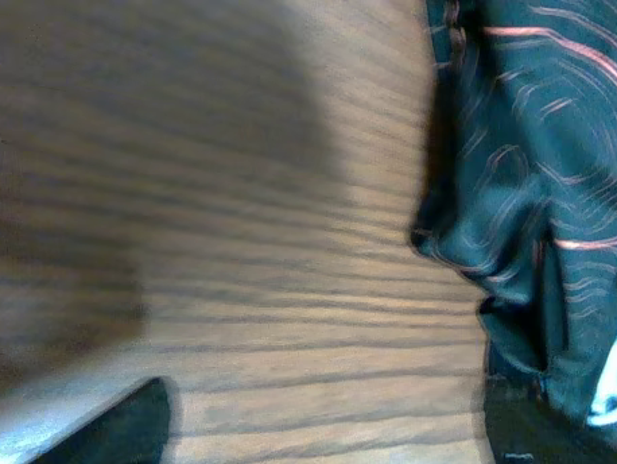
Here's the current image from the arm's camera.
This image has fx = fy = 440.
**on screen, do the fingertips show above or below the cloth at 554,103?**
below

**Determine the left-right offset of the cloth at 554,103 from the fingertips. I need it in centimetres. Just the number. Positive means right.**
9.4

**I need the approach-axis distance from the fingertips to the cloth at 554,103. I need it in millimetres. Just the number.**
116

